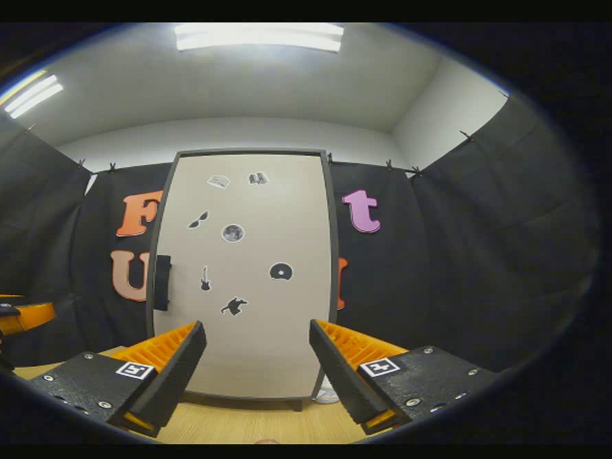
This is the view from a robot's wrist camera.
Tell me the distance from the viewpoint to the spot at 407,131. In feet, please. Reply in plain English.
The camera is 7.4ft from the spot at 407,131.
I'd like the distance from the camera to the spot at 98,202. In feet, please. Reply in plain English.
I'd estimate 2.8ft.
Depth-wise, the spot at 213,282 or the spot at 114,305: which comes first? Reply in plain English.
The closer one is the spot at 213,282.
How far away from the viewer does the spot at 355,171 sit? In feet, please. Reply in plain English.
About 4.6ft from the camera.
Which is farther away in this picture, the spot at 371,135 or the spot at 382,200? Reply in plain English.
The farther one is the spot at 371,135.
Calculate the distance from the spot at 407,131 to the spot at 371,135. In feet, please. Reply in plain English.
They're about 1.6ft apart.
